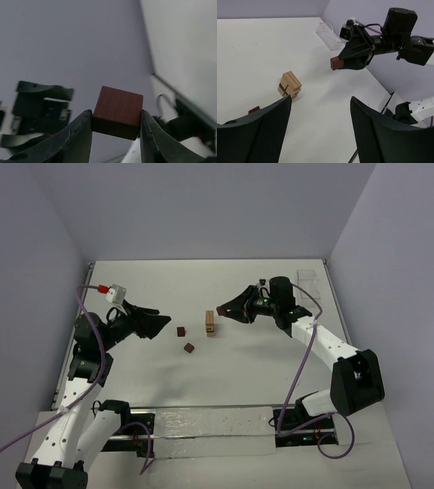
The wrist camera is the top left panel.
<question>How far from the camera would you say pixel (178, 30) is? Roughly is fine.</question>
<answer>Close to 51 centimetres.</answer>
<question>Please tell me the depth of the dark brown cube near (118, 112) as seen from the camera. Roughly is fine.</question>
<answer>The dark brown cube near (118, 112) sits about 14 centimetres away.</answer>
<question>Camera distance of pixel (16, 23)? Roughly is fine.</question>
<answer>The camera is 71 centimetres from pixel (16, 23).</answer>
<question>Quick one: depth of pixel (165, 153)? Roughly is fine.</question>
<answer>About 7 centimetres.</answer>
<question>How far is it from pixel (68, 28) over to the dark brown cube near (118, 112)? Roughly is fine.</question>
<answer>About 64 centimetres apart.</answer>
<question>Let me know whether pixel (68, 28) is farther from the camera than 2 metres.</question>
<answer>No.</answer>
